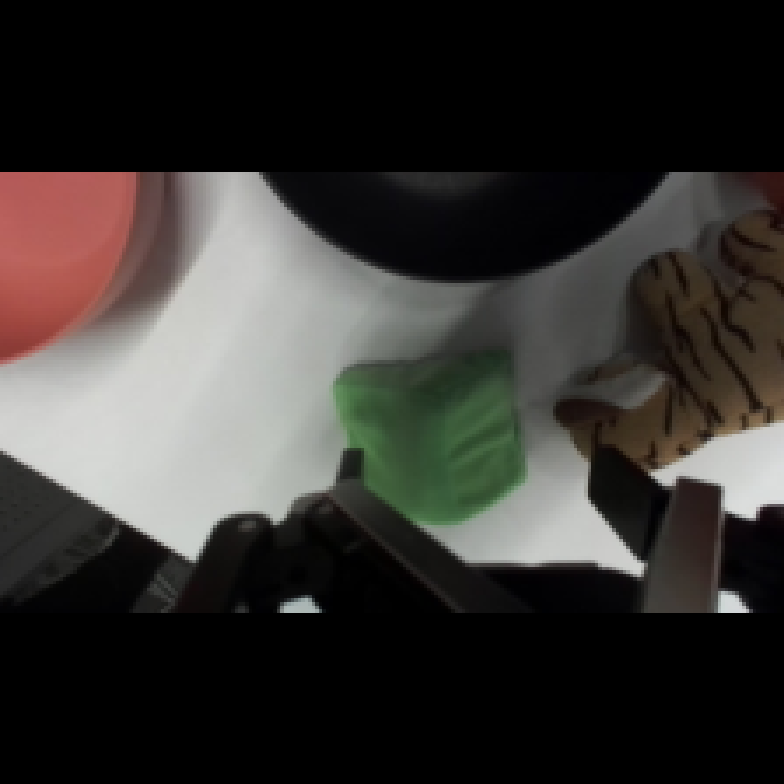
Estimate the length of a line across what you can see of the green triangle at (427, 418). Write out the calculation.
Real size ≈ 8.1 cm
Edges: (420, 359), (441, 522)
Size in the image = √((441 - 420)² + (522 - 359)²) = 164 px
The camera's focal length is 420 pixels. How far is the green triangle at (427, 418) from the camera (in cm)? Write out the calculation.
Depth = focal length · real size / size in the image = 420 · 8.1 / 164 = 20.7 cm
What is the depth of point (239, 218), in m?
0.212
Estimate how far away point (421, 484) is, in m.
0.200
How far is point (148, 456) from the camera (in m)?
0.244
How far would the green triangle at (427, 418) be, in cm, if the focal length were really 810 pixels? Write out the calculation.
Depth = focal length · real size / size in the image = 810 · 8.1 / 164 = 40.0 cm
